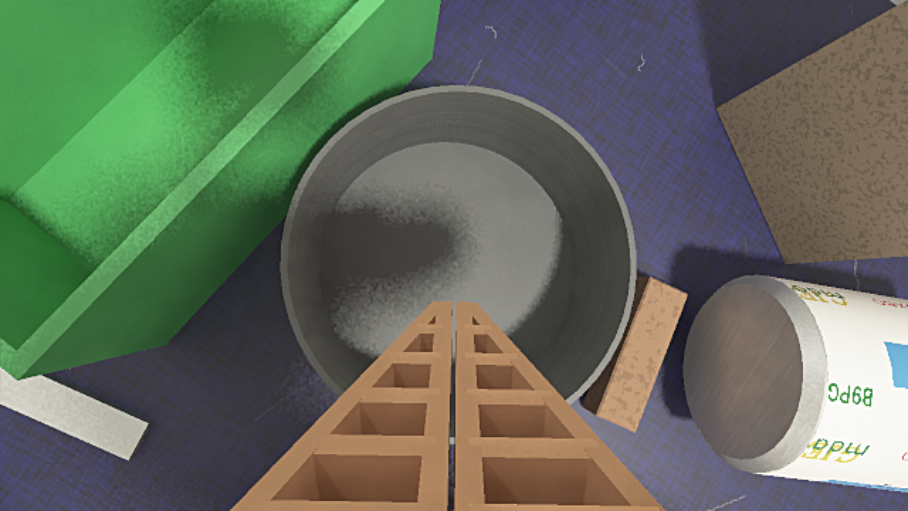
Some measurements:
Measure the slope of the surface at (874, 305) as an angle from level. 56°
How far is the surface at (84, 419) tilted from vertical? 90°
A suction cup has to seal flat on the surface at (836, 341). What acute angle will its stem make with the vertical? 24°
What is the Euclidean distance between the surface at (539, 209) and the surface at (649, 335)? 0.071 meters
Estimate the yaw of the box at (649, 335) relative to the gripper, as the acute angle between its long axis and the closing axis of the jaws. 67°
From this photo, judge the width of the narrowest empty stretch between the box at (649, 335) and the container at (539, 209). 0.022 meters
